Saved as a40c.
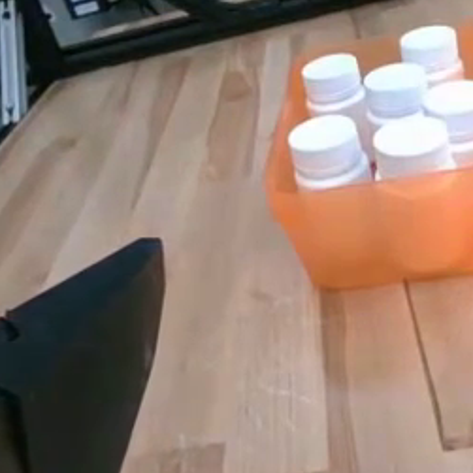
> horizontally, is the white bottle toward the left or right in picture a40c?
right
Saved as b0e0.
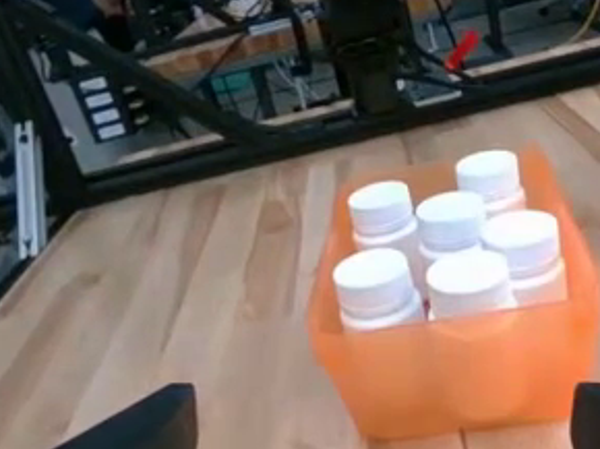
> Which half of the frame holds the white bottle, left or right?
right
